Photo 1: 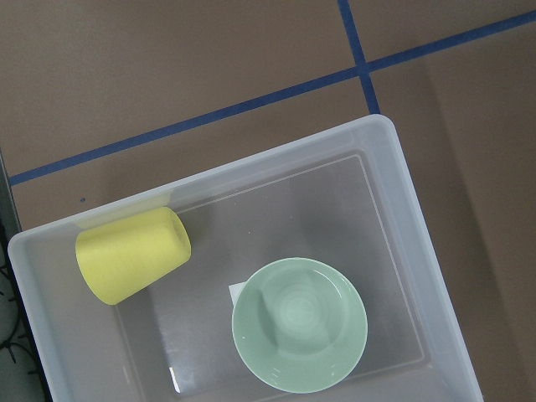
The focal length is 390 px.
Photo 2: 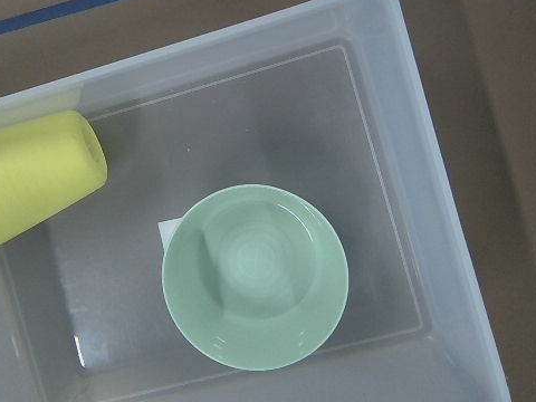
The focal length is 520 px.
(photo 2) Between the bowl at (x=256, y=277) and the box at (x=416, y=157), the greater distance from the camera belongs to the bowl.
